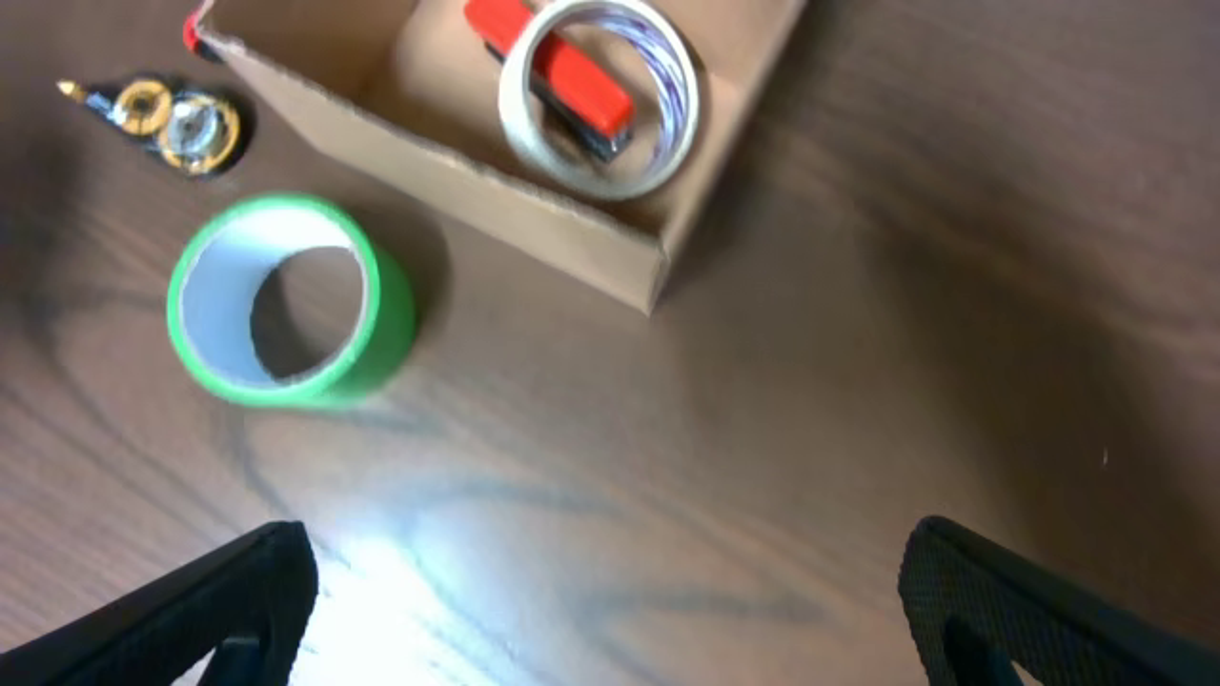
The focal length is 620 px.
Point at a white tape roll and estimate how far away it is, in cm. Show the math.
Pixel: (650, 40)
Edges: (500, 100), (698, 100)
Apparent span = 698 - 500 = 198 px
Real span: about 8.9 cm
Distance from the camera = focal length * real span / apparent span = 620 * 8.9 / 198 = 27.9 cm
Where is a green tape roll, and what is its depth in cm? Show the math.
Pixel: (277, 225)
Edges: (290, 195), (290, 406)
Apparent span = 406 - 195 = 211 px
Real span: about 8.8 cm
Distance from the camera = focal length * real span / apparent span = 620 * 8.8 / 211 = 25.9 cm
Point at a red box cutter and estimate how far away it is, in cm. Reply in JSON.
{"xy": [582, 84], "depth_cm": 27.6}
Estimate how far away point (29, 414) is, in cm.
29.4
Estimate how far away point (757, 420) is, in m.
0.293
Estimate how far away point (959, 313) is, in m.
0.302
